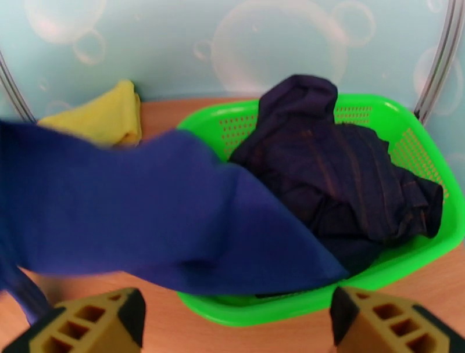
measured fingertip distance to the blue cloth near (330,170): 21.9 centimetres
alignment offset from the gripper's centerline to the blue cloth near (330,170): right 10.5 centimetres and down 2.8 centimetres
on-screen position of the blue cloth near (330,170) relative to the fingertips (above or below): above
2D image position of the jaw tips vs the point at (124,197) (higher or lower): lower
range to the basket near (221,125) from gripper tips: 27.0 centimetres
